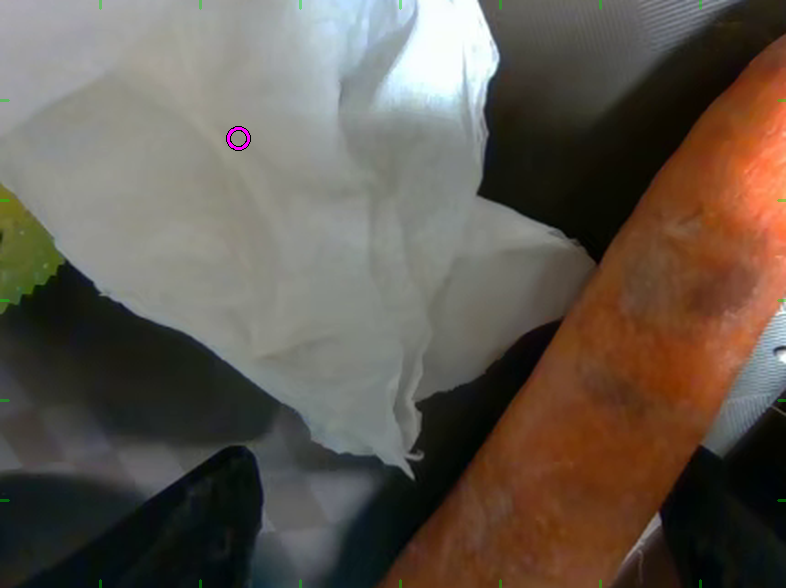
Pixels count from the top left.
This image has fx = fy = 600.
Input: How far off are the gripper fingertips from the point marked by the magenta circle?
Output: 61 mm
